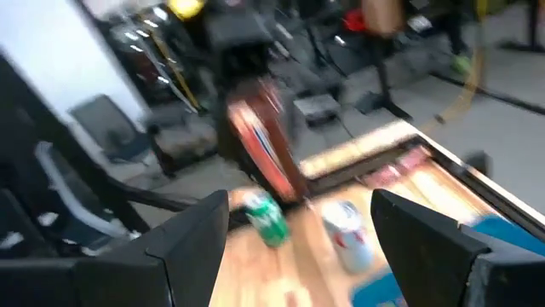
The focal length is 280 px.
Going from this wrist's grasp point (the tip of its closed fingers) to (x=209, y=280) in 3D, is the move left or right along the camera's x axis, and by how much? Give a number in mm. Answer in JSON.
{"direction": "left", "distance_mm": 32}

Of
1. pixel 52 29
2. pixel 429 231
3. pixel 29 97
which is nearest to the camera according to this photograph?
pixel 429 231

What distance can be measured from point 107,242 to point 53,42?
8.074 ft

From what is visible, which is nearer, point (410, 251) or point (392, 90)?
point (410, 251)

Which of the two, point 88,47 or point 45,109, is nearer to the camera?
point 45,109

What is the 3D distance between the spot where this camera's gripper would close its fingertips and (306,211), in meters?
0.573

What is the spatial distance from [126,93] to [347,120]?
8.404ft

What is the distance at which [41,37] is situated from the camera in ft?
9.186

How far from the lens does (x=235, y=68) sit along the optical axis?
0.777ft

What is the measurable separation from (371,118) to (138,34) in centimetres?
284.6

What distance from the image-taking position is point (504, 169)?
158.5cm

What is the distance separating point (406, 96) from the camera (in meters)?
2.715

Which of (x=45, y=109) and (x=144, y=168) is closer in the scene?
(x=45, y=109)

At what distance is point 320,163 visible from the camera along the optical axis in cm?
80.9

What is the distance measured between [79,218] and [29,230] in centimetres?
109.4

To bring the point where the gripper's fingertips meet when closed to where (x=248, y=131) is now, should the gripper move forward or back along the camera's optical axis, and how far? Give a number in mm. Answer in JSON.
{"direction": "forward", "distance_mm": 99}

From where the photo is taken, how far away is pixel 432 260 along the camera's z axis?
7.1 cm

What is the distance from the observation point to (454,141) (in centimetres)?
193.0

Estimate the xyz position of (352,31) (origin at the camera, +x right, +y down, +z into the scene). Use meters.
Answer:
(0.701, -1.145, 2.600)

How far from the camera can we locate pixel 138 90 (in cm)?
340.1

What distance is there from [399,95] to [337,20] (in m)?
1.254

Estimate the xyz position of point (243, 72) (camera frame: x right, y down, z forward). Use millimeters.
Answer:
(-30, -71, 244)

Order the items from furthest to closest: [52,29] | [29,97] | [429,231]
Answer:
1. [52,29]
2. [29,97]
3. [429,231]

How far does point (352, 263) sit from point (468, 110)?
2.251 metres

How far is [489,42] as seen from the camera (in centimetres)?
298.1

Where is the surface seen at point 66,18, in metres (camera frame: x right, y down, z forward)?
(-2.218, -1.417, 2.876)

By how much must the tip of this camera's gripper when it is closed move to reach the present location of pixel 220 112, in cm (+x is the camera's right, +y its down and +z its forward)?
(-5.7, -5.1, 11.4)
